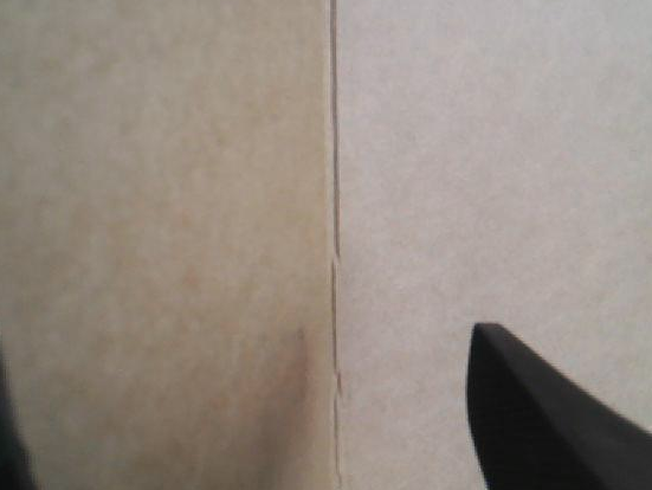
Looking through the camera, the point at x=535, y=17 is about 0.166 meters away.
Looking through the camera, the point at x=452, y=103 is about 0.161 meters away.
The distance between the lens and the point at x=556, y=343 is 0.212 meters.
